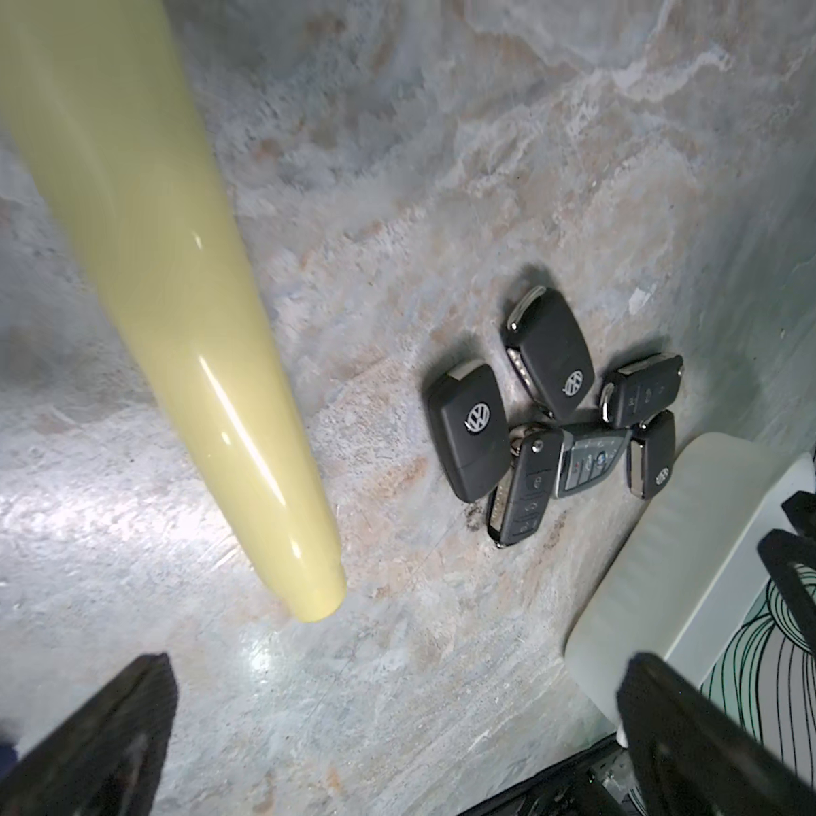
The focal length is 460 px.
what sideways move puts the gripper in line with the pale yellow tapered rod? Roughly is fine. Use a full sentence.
For the fingers to line up with the pale yellow tapered rod, the hand should shift 0.05m to the left.
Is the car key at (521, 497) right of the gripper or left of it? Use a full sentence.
Relative to my fingers, the car key at (521, 497) is on my right.
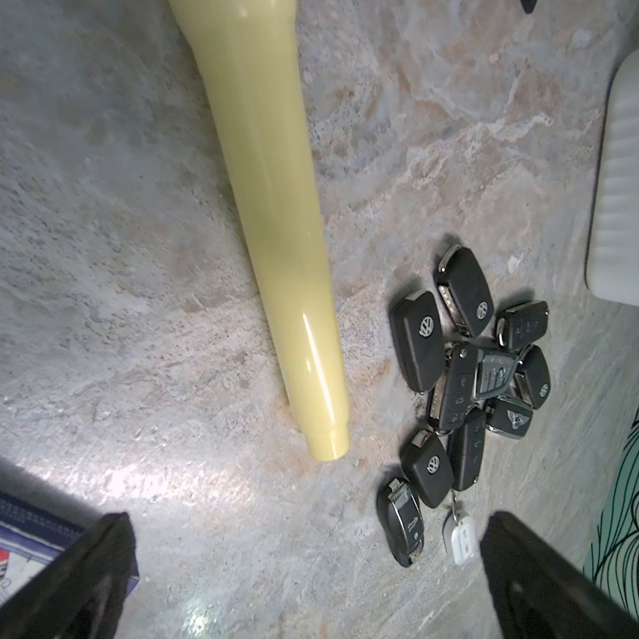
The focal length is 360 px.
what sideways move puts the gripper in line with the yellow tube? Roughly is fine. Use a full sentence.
For the fingers to line up with the yellow tube, the hand should shift 0.02m to the left.
